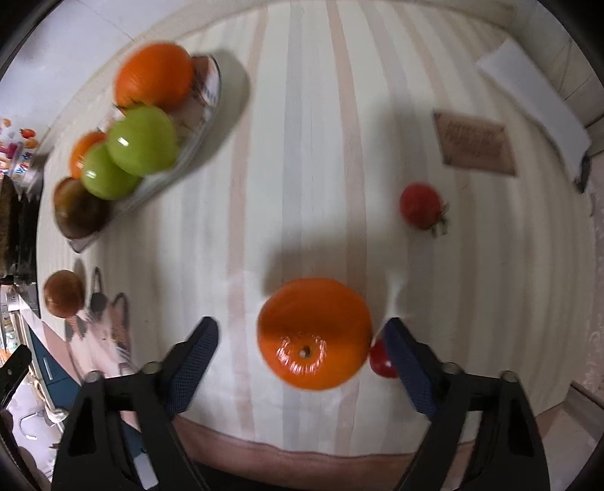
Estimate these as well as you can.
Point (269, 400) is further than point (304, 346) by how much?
5.7 centimeters
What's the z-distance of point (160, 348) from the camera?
18.2 centimeters
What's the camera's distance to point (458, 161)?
12.9 centimeters
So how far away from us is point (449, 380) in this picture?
6.1 centimeters
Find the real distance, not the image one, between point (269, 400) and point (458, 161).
23.1 centimeters
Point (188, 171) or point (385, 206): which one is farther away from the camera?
Point (188, 171)
